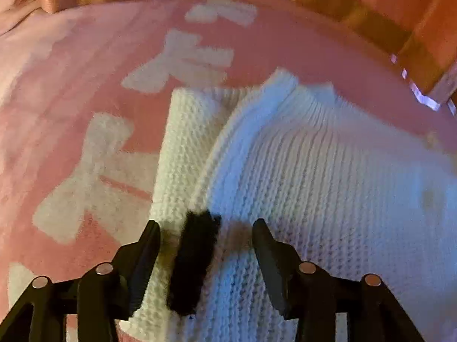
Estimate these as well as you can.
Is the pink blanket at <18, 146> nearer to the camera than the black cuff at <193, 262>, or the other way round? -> black cuff
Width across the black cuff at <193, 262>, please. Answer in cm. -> 1.7
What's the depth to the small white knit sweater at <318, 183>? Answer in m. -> 0.138
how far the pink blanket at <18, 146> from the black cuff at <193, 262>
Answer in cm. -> 19.4
